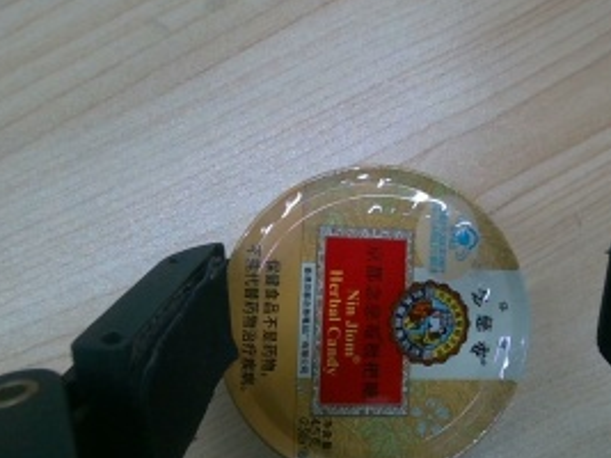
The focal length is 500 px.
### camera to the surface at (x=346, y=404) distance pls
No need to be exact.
Measured from the camera, the surface at (x=346, y=404) is 0.10 meters away.

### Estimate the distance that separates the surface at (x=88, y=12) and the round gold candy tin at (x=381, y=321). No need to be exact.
Between the surface at (x=88, y=12) and the round gold candy tin at (x=381, y=321), the distance is 0.11 meters.

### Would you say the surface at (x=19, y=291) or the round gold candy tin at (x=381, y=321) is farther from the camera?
Between the surface at (x=19, y=291) and the round gold candy tin at (x=381, y=321), the more distant from the lens is the surface at (x=19, y=291).

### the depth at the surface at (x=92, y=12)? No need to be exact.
The surface at (x=92, y=12) has a depth from the camera of 0.13 meters.

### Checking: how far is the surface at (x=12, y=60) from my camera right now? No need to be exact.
Relative to the camera, the surface at (x=12, y=60) sits at a depth of 0.13 meters.

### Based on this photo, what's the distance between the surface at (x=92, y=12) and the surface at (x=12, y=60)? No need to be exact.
Going straight from the surface at (x=92, y=12) to the surface at (x=12, y=60) covers 0.02 meters.

